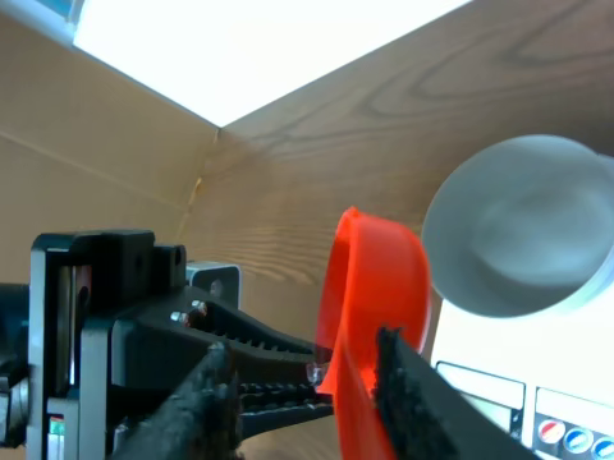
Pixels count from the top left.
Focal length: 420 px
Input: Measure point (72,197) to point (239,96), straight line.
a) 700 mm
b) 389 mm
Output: b
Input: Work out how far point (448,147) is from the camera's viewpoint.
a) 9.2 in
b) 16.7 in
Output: b
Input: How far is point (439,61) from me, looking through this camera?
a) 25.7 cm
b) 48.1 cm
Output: b
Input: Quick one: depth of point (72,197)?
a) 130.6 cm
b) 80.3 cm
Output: b
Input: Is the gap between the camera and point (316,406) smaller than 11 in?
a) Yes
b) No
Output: a
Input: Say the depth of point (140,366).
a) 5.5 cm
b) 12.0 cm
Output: b
